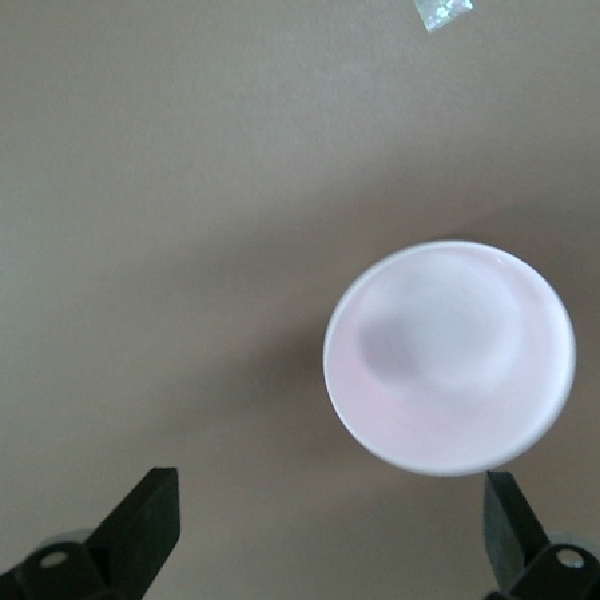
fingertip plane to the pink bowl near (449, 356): 5 inches
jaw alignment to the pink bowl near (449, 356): 2 inches right, then 1 inch up
